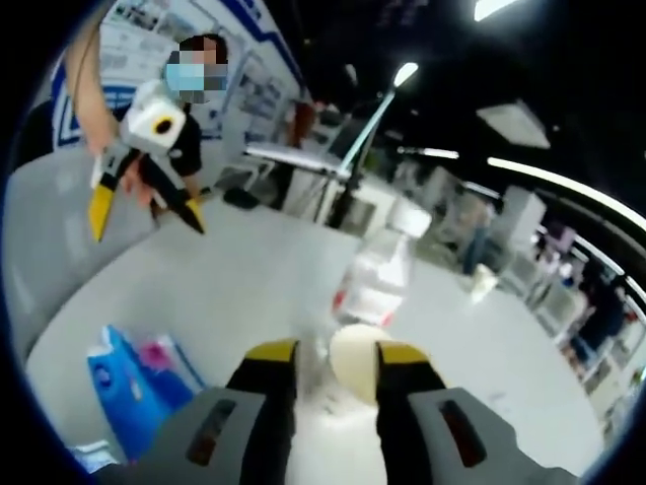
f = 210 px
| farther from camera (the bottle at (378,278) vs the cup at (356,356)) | The bottle. |
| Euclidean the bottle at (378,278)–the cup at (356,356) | 2.4 in. |
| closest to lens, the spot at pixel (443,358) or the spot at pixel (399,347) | The spot at pixel (399,347). |
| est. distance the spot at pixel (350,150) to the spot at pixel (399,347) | 19.0 in. |
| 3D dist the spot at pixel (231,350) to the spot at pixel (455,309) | 17.5 in. |
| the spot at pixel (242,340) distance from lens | 7.8 in. |
